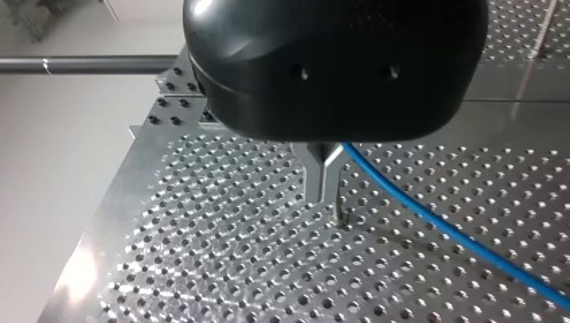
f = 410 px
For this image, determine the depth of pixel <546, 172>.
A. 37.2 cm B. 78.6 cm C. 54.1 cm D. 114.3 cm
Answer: A. 37.2 cm
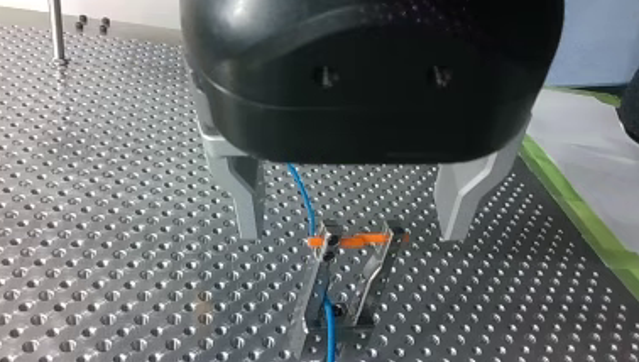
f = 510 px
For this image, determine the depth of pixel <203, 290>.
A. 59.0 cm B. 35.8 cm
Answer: B. 35.8 cm
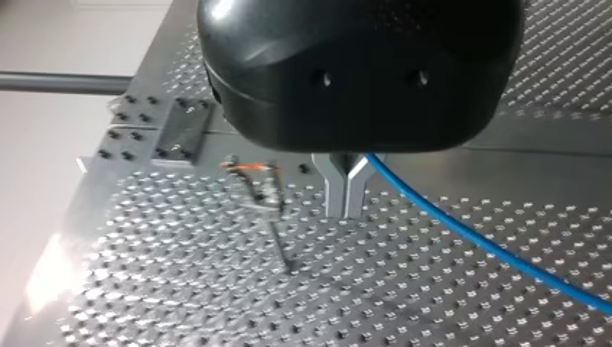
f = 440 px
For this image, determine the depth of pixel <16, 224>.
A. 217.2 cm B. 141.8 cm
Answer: B. 141.8 cm
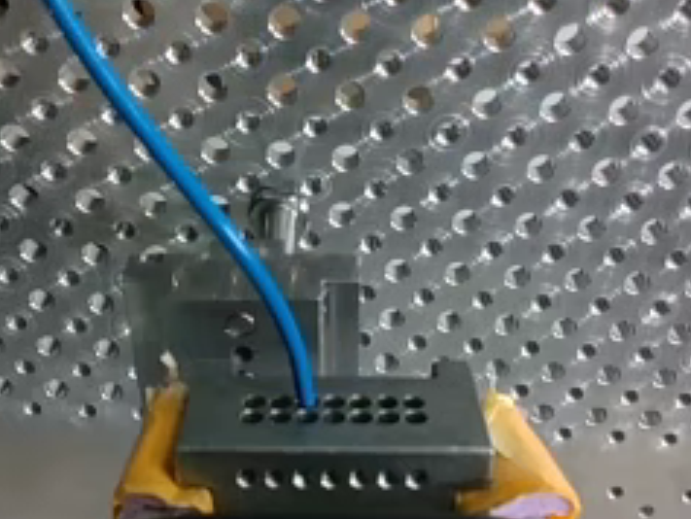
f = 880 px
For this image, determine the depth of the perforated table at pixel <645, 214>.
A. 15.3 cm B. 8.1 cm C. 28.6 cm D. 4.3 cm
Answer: C. 28.6 cm
